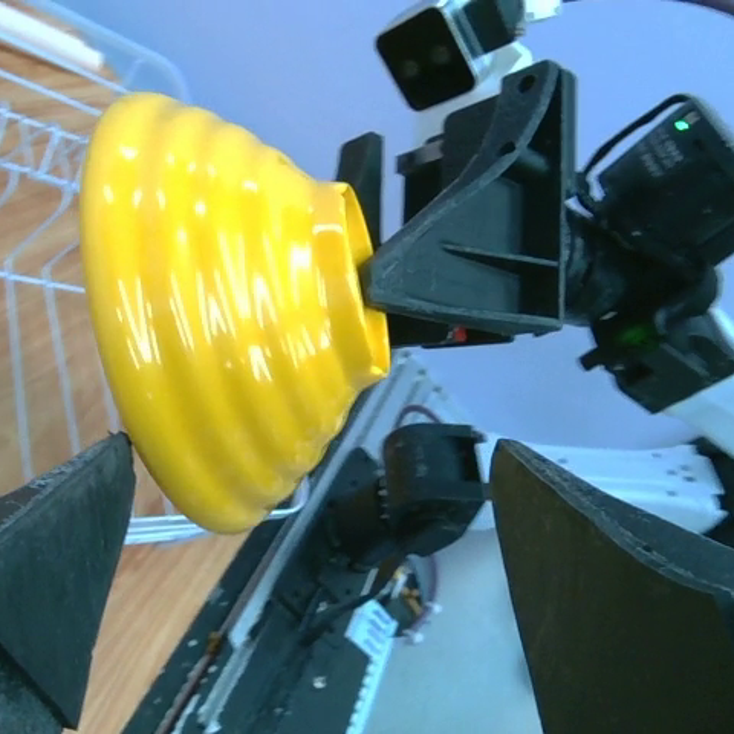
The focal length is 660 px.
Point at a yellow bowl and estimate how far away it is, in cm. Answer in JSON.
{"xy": [245, 347], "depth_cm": 16.1}
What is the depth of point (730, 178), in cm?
27.5
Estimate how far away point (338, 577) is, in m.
0.542
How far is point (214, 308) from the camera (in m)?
0.158
